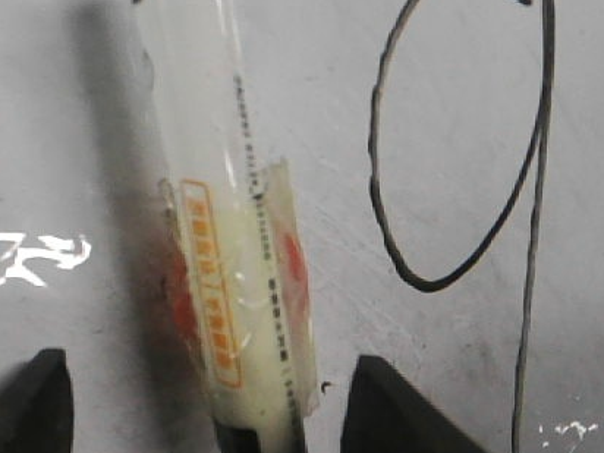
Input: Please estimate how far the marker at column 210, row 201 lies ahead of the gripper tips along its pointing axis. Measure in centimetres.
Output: 0.6
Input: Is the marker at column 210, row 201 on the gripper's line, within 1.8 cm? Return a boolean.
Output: False
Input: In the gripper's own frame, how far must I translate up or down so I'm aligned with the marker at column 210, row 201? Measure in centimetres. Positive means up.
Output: 3.3
